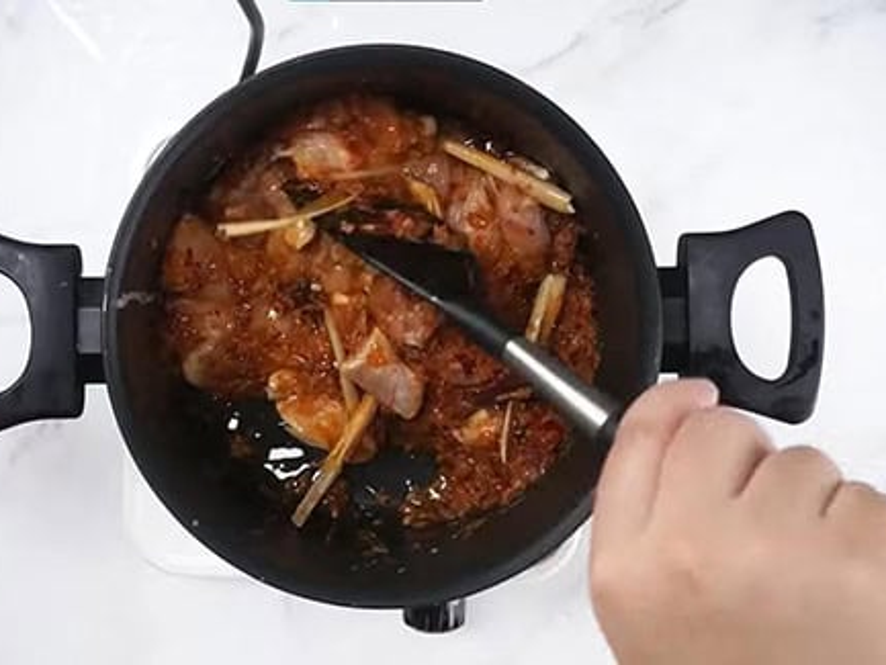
Report the depth value at the chicken piece at 314,412.
41.6 inches.
camera to the black pan handle at 715,314 distance pls
39.8 inches.
how far the black pan at 365,537 from the chicken piece at 314,412
2.3 inches.
how far apart the black pan handle at 715,314 and the black spatula at 490,334
3.5 inches.
Determine whether the black spatula is positioned at a distance of less than 16 inches from the camera.
No.
distance from camera to the black pan?
42.1 inches.
